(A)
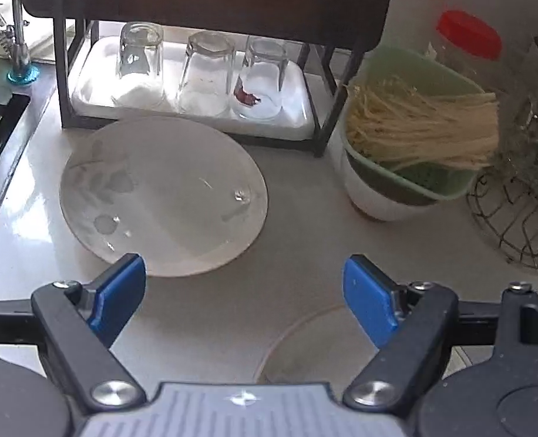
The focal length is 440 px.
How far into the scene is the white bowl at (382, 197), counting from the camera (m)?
0.393 meters.
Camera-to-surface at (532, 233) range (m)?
0.508 meters.
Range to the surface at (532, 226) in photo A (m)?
0.518 meters.
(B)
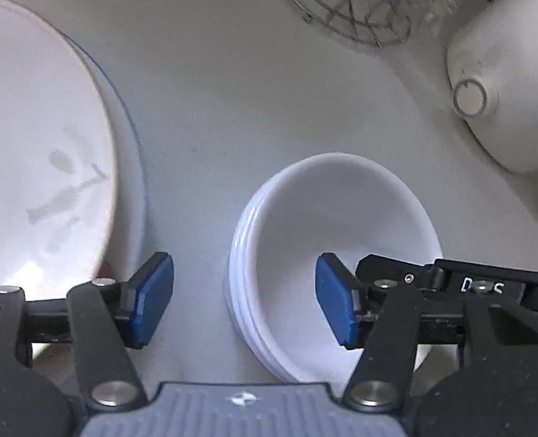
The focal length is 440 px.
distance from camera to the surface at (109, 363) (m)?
0.070 meters.
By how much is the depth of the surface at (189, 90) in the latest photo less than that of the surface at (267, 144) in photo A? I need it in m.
0.228 meters.
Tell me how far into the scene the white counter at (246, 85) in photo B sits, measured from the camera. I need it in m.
0.276 meters.
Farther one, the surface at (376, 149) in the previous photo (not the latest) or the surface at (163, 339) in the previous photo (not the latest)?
The surface at (376, 149) in the previous photo (not the latest).
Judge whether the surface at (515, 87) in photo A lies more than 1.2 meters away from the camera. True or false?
False.
